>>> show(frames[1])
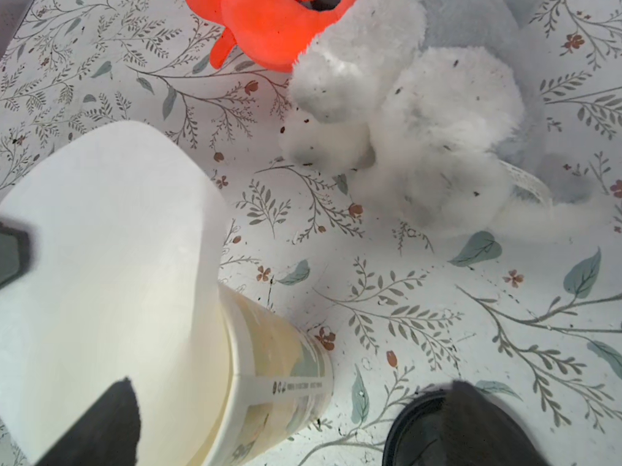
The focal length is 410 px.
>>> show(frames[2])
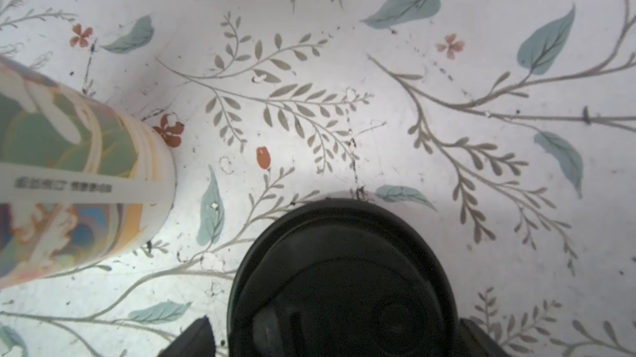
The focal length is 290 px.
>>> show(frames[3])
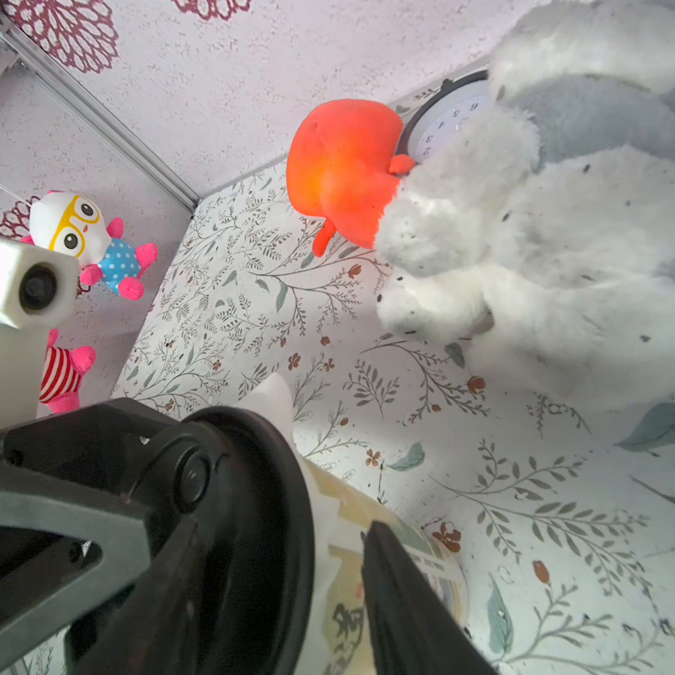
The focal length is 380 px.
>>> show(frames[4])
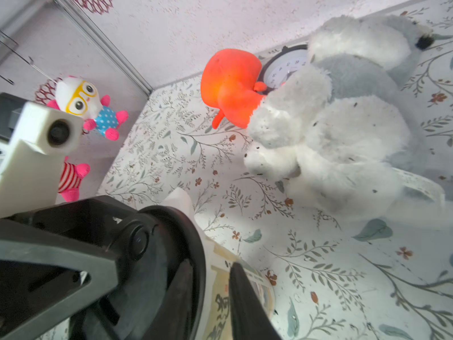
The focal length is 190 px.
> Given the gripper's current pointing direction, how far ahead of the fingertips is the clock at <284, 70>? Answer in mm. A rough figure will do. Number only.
328
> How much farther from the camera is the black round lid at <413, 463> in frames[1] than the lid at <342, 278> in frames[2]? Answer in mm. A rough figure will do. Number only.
132
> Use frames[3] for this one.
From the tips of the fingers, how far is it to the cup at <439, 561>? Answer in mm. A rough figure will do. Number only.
139
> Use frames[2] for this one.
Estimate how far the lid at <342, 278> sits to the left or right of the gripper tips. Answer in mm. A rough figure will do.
right 2
